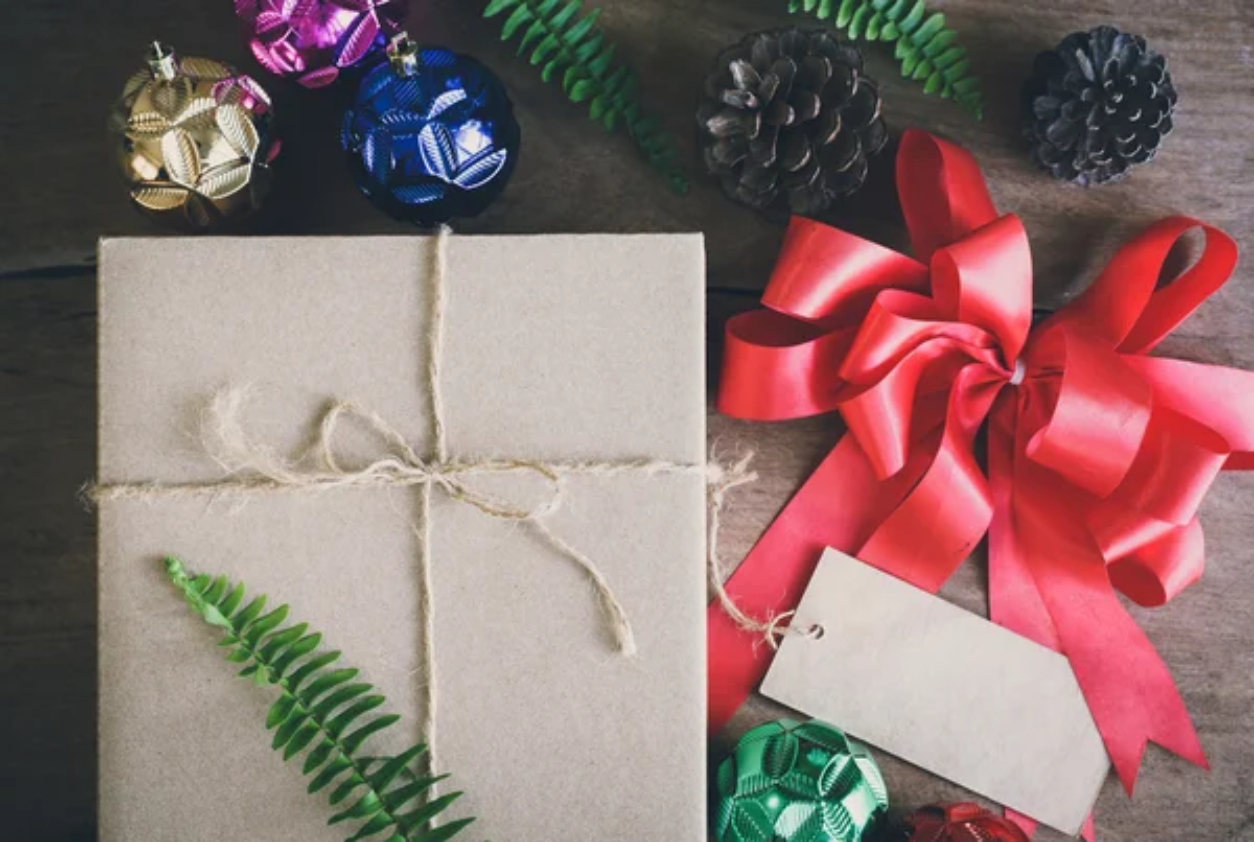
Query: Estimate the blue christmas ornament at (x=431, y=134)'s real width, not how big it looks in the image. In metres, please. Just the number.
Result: 0.063
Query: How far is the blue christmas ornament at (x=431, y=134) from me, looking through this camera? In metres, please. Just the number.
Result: 0.524
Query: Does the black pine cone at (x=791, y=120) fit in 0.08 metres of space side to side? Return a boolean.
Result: True
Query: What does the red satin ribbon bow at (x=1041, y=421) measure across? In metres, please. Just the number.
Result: 0.232
